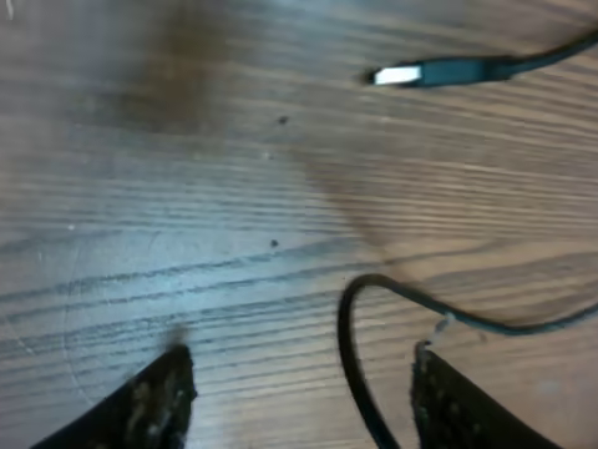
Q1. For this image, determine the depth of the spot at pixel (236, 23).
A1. 5 in

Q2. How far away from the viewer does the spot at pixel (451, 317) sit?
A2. 7 in

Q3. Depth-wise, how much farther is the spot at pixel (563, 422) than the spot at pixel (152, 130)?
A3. 5 in

